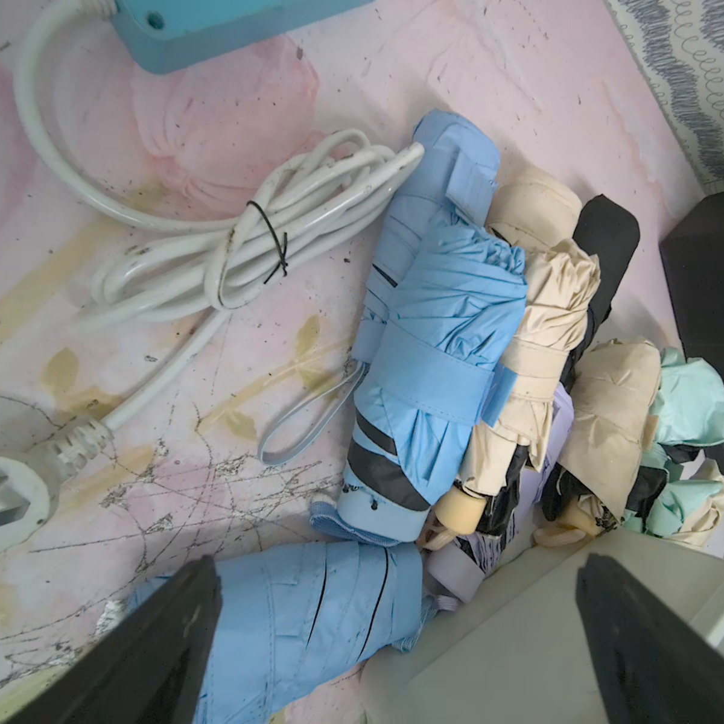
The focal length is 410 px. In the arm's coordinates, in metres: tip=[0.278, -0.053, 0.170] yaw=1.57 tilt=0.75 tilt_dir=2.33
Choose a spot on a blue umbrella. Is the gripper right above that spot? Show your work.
Blue umbrella: at (306, 614)
Going straight down, the gripper lands at: (240, 456)
Gap right in the image ≈ 0.024 m
Gap up in the image ≈ -0.072 m
Image right, in the arm's axes = (cos(yaw), sin(yaw)) = (cos(1.57), sin(1.57)) = (0.001, 1.000)
Image up, in the arm's axes = (-sin(yaw), cos(yaw)) = (-1.000, 0.001)
Move = gap right × image right + gap up × image up = 0.024 × (0.001, 1.000) + (-0.072) × (-1.000, 0.001) = (0.072, 0.024) m
New position = tip + move = (0.278, -0.053) + (0.072, 0.024) = (0.350, -0.029) m
Distance to move = √(0.072² + 0.024²) = 0.076 m
Lined up (within 0.02 m)? 0.076 ≥ 0.02, so no
